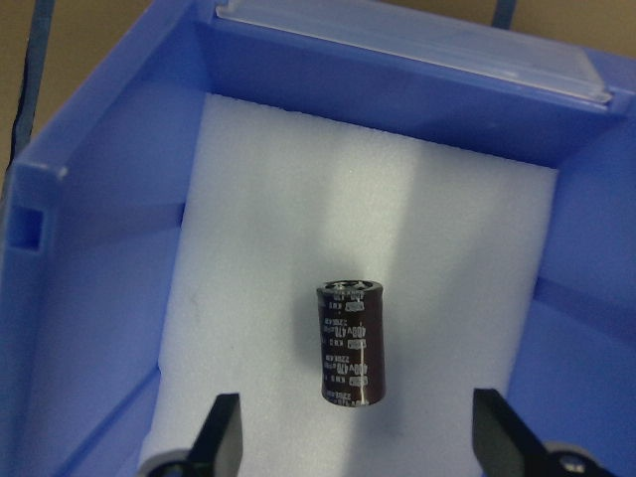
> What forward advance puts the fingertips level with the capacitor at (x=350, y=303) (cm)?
About 4.6 cm along the axis.
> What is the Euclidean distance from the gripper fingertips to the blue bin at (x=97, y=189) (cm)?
It measures 11.0 cm.
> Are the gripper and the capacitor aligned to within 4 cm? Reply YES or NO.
YES
